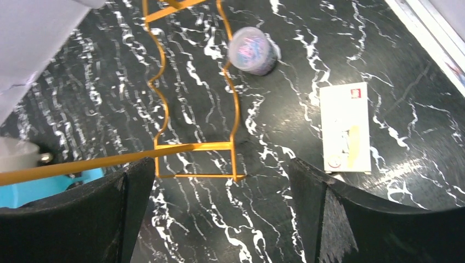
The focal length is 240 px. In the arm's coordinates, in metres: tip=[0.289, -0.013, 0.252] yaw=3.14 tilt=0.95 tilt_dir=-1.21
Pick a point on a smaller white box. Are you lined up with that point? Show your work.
Smaller white box: pixel (342, 98)
Where the gripper would land if it went straight down: (297, 143)
Gap right in the image ≈ 0.065 m
Gap up in the image ≈ 0.061 m
Image right, in the arm's axes = (cos(yaw), sin(yaw)) = (cos(3.14), sin(3.14)) = (-1.000, 0.002)
Image up, in the arm's axes = (-sin(yaw), cos(yaw)) = (-0.002, -1.000)
Move = gap right * image right + gap up * image up = 0.065 * (-1.000, 0.002) + 0.061 * (-0.002, -1.000) = (-0.065, -0.061) m
Goal = tip + move = (0.289, -0.013) + (-0.065, -0.061) = (0.224, -0.074) m
Length of the move = sqrt((-0.065)^2 + (-0.061)^2) = 0.089 m
Lined up (within 0.02 m)? 0.089 >= 0.02, so no
